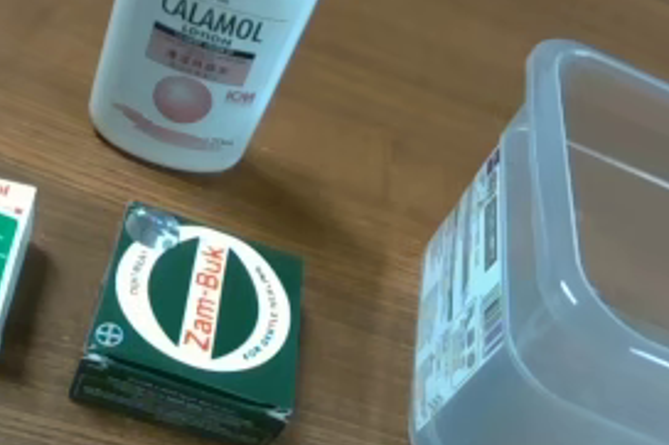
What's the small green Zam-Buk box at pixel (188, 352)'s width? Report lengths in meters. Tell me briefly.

Edge to edge, the small green Zam-Buk box at pixel (188, 352) spans 0.060 m.

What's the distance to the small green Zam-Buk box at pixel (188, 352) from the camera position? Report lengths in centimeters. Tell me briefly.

The small green Zam-Buk box at pixel (188, 352) appears at a camera distance of 22.8 cm.

